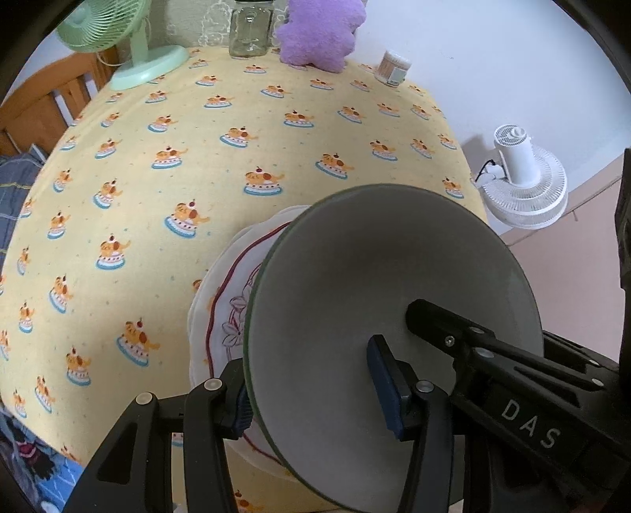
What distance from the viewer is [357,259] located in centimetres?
10.7

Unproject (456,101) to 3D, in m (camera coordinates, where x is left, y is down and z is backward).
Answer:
(-0.362, -0.455, -0.432)

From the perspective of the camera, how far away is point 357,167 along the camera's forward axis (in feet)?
0.83

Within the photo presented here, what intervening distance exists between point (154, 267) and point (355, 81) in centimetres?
43.0

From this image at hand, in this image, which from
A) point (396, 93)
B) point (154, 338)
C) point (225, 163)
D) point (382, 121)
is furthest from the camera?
point (396, 93)

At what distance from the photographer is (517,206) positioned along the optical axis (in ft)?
1.44

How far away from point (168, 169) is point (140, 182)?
0.04 metres

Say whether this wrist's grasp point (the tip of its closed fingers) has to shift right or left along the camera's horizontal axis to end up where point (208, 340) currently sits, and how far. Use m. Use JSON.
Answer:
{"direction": "left", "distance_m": 0.061}

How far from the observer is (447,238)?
0.10 m

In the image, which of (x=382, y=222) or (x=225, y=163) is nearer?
(x=382, y=222)

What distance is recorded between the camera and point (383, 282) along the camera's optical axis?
11.8 cm

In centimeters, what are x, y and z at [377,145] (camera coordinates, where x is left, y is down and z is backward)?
(-7.7, -16.9, -27.6)

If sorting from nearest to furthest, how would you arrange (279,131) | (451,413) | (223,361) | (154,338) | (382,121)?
(451,413) < (223,361) < (154,338) < (279,131) < (382,121)

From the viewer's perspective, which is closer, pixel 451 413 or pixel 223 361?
pixel 451 413

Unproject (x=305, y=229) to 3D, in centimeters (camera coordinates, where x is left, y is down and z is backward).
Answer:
(0.4, -1.5, -8.0)

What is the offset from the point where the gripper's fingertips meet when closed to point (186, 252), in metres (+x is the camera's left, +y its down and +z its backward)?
(0.111, -0.054, -0.053)

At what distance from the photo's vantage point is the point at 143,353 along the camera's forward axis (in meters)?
0.15

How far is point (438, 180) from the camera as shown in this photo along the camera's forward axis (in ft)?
0.94

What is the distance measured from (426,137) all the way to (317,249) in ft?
1.18

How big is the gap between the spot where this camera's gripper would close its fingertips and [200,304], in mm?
76

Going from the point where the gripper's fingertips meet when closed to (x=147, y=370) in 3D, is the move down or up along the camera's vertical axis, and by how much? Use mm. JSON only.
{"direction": "down", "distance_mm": 41}

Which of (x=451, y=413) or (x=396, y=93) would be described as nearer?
(x=451, y=413)

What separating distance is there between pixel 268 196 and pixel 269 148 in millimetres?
67

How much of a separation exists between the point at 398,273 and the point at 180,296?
0.531 ft

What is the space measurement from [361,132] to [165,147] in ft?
0.81

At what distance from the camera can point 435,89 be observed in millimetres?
413

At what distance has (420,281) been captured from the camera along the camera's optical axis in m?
0.12
